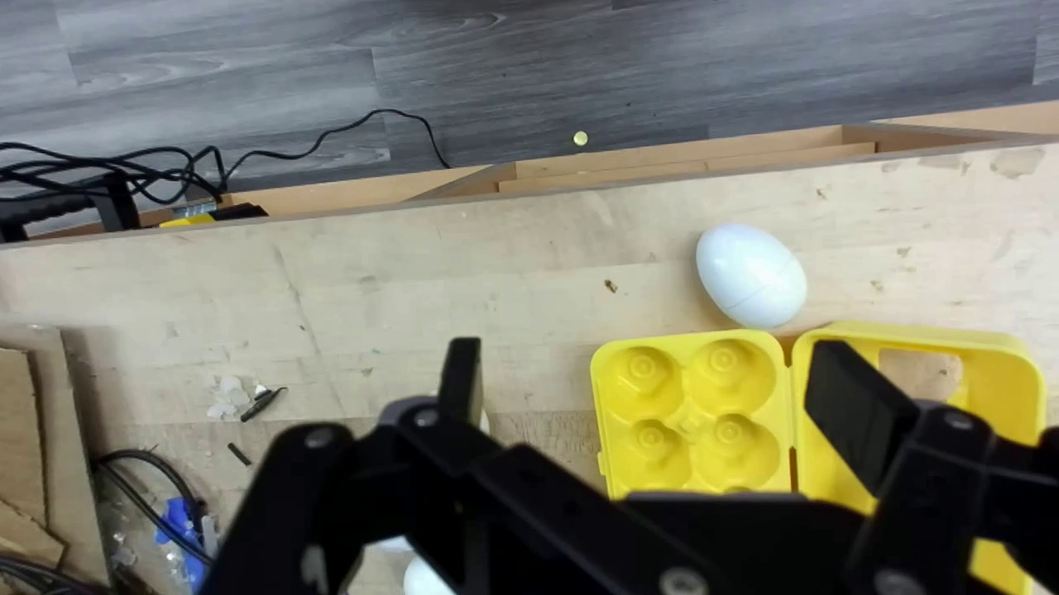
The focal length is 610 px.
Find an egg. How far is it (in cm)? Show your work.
Pixel: (751, 273)
Edges: (706, 231), (792, 317)
Apparent size = √((792 - 706)² + (317 - 231)²) = 122 px
Real size ≈ 6.1 cm
Depth = focal length · real size / apparent size = 610 · 6.1 / 122 = 30.5 cm
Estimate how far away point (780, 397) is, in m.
0.326
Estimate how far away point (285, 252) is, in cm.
38.4
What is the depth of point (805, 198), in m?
0.322
